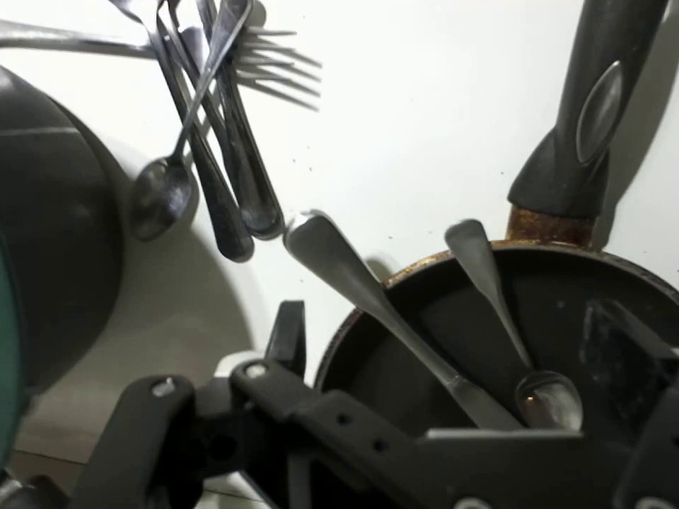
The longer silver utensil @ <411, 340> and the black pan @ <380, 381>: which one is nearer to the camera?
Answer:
The longer silver utensil.
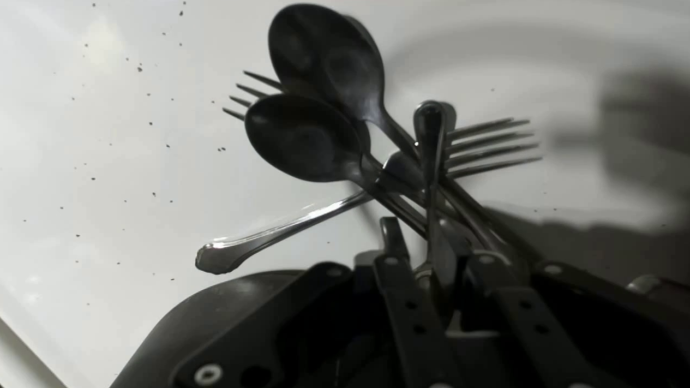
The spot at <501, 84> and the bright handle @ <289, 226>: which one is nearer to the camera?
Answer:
The spot at <501, 84>.
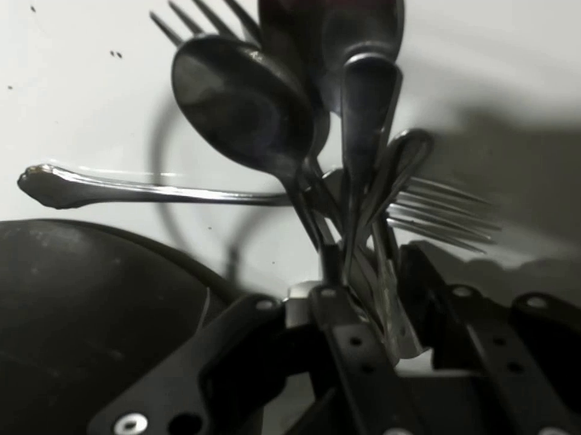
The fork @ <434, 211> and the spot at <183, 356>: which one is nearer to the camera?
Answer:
The spot at <183, 356>.
